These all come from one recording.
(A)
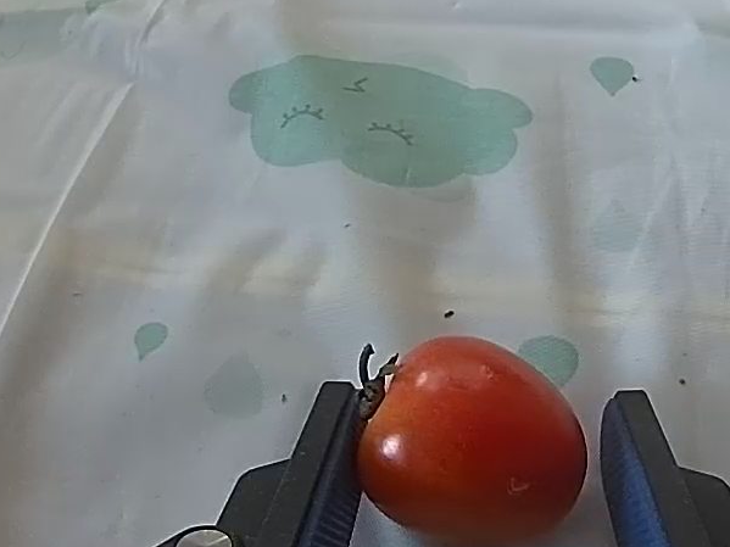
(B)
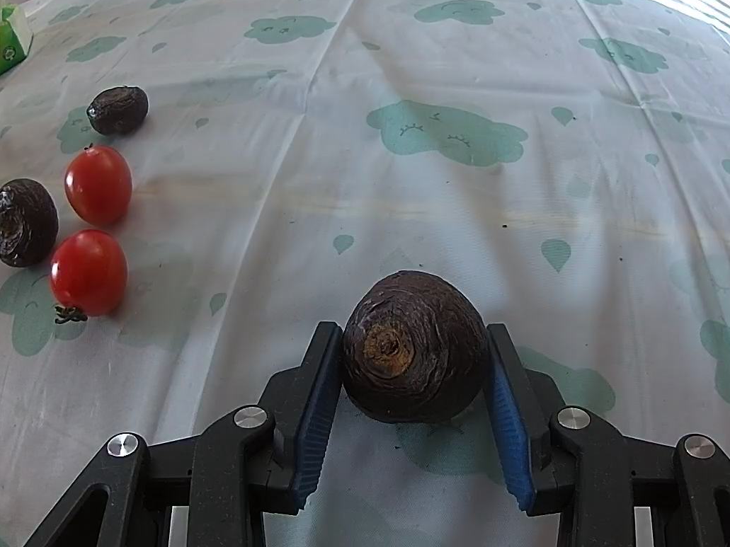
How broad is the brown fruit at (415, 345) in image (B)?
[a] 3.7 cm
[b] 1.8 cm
a
